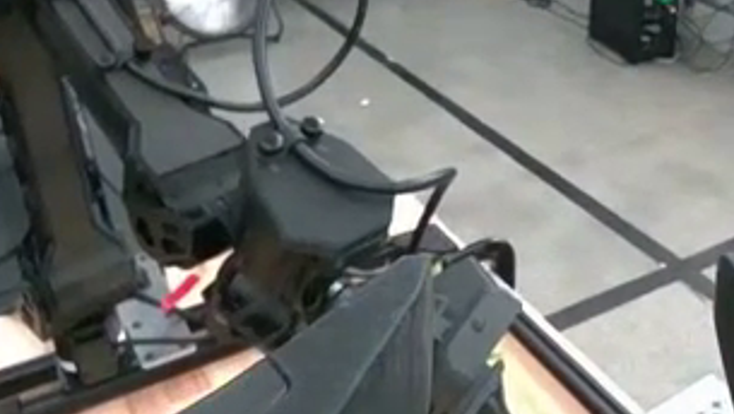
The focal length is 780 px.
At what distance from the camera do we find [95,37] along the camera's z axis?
47.2cm

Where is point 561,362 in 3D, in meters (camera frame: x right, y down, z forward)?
(0.189, 0.151, 0.749)

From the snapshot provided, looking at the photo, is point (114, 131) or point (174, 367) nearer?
point (114, 131)

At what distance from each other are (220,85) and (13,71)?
3.07 metres

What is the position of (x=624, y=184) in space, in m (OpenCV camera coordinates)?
(0.905, -0.079, 2.658)

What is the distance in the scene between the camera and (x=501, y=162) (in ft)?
9.34

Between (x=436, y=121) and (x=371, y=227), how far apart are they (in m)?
2.86

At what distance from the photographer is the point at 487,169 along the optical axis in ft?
9.25

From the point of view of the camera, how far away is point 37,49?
592 millimetres

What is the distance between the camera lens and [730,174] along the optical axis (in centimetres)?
264.7

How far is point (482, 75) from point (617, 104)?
65.1 cm

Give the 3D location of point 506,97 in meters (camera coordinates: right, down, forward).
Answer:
(0.603, -0.471, 3.315)

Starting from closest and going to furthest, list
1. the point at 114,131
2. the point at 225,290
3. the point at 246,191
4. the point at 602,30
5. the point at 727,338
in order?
the point at 727,338 < the point at 246,191 < the point at 225,290 < the point at 114,131 < the point at 602,30

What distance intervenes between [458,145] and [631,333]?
3.873 ft

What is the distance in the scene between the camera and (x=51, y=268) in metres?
0.68

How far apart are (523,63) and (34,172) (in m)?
3.21

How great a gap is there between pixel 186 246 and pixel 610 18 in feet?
11.71

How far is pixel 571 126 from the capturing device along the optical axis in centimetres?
305.1

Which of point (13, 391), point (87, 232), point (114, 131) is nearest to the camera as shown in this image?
point (114, 131)

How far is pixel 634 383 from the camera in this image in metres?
1.86

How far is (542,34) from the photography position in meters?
3.96

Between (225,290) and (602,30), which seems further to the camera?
(602,30)

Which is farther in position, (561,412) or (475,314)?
(561,412)
